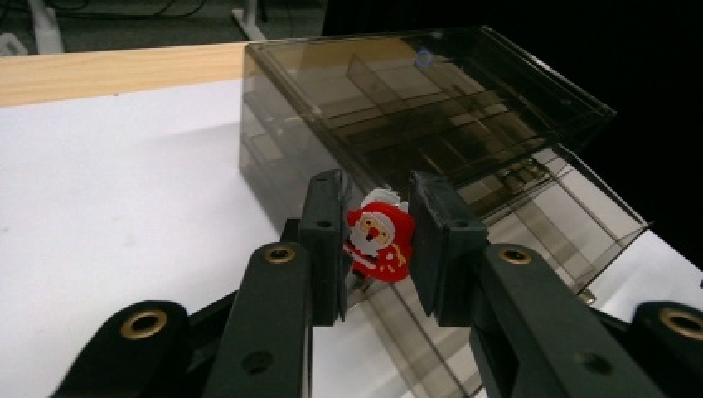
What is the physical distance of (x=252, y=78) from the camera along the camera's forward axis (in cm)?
20.6

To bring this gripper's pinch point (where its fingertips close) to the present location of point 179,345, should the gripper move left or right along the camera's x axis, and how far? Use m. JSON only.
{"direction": "left", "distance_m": 0.038}

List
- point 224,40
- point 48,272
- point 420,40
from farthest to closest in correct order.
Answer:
1. point 224,40
2. point 420,40
3. point 48,272

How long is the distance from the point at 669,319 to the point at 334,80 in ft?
0.755

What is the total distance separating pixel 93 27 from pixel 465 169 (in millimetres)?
1836

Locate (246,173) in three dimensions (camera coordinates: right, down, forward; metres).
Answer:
(-0.077, -0.019, 0.261)

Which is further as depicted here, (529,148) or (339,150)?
(529,148)

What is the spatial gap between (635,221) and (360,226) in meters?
0.275

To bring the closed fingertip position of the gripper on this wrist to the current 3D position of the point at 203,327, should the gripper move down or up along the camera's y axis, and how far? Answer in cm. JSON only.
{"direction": "down", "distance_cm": 2.2}

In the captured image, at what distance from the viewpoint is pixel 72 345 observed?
0.176 metres

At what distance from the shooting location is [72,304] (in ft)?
0.614

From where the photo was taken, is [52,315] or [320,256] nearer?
[320,256]

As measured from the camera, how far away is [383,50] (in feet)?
0.856

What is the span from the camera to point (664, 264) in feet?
1.112

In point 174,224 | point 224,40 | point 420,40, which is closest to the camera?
point 174,224

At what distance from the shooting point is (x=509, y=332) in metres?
0.060

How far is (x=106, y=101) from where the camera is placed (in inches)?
11.07

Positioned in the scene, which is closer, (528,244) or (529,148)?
(529,148)

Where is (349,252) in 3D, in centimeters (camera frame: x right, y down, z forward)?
(-0.1, 1.5, 10.2)

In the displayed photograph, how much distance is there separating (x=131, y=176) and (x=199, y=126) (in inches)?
2.71

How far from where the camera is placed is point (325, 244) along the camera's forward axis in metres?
0.079

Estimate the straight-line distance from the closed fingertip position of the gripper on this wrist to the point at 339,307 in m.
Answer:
0.036

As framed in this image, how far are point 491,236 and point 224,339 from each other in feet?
0.918

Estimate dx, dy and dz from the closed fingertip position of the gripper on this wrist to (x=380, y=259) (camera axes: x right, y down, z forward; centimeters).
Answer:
(-0.2, 1.5, -1.0)

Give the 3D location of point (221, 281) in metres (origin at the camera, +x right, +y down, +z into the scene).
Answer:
(-0.078, 0.049, 0.216)

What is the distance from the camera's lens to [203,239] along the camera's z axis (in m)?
0.230

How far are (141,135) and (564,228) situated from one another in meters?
0.361
